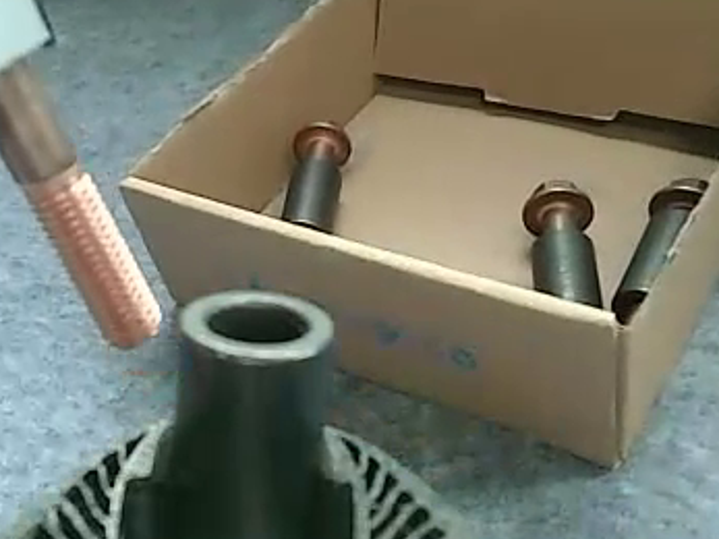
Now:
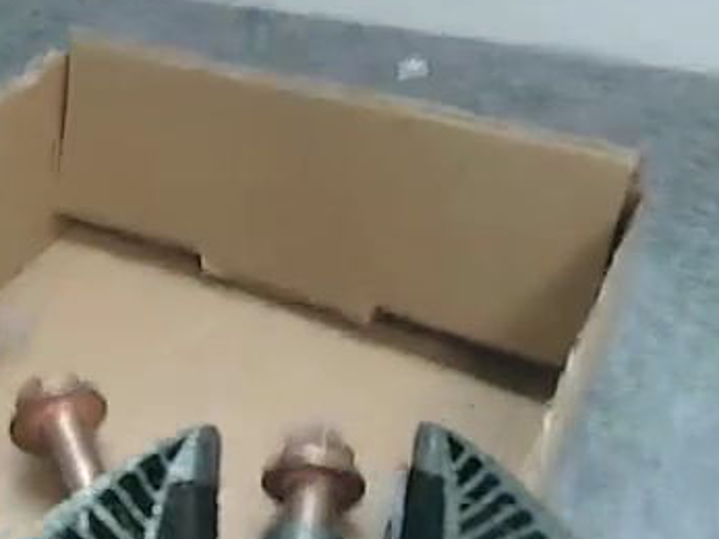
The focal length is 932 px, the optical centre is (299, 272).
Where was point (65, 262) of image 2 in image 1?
[384, 107]
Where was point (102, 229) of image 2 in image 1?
[405, 84]
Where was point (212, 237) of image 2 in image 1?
[491, 76]
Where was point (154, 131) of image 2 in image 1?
[446, 2]
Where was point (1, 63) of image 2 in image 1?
out of view
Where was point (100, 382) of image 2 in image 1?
[422, 175]
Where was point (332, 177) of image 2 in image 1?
[582, 15]
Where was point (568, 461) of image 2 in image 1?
out of view
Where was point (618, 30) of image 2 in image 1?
out of view
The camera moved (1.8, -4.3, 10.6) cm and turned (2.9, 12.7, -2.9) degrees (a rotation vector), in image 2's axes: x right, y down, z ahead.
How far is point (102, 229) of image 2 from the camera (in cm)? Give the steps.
Match in image 1: (405, 84)
Lens distortion: small
With the camera's turn undone = (405, 84) rotated by (-2.9, -12.7, 2.9) degrees = (206, 133)
Shift in x = 206 - 102 = 104 px
Pixels from centre = 206 - 299 = -93 px
Depth = (focal length * move right - pixels from centre * move ahead) / shift = (932 * 1.8 - (-93) * 10.6) / 104 = (1677.6 - (-985.8)) / 104 = 2663.4 / 104 = 25.6 cm
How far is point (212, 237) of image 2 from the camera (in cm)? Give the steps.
Match in image 1: (491, 76)
Lens distortion: small
With the camera's turn undone = (491, 76) rotated by (-2.9, -12.7, 2.9) degrees = (289, 133)
Shift in y = 133 - 237 = -104 px
Pixels from centre = 133 - 272 = -139 px
Depth = (focal length * move down - pixels from centre * move ahead) / shift = (932 * (-4.3) - (-139) * 10.6) / (-104) = (-4007.6 - (-1473.4)) / (-104) = -2534.2 / (-104) = 24.4 cm
